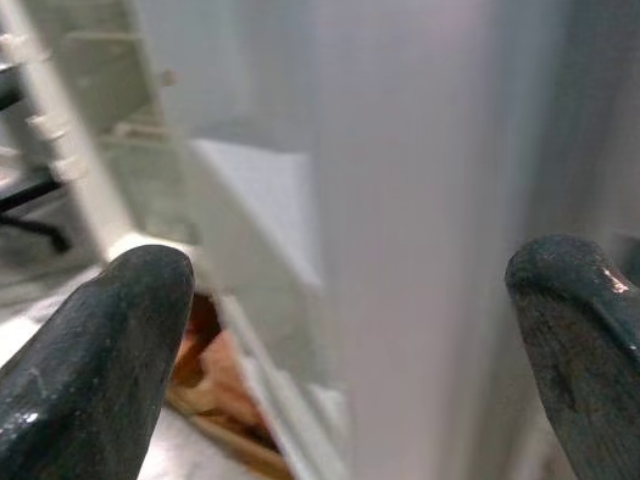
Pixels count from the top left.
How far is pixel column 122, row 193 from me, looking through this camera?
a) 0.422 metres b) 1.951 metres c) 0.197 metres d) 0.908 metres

d

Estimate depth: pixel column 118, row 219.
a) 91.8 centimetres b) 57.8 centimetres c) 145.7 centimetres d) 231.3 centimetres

a

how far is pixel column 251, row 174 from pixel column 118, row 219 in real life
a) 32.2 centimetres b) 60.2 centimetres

b

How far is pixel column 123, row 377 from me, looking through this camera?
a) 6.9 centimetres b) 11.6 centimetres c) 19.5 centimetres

a

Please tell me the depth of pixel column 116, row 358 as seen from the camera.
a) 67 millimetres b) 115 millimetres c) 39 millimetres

a

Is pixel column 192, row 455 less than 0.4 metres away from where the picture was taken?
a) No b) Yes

a

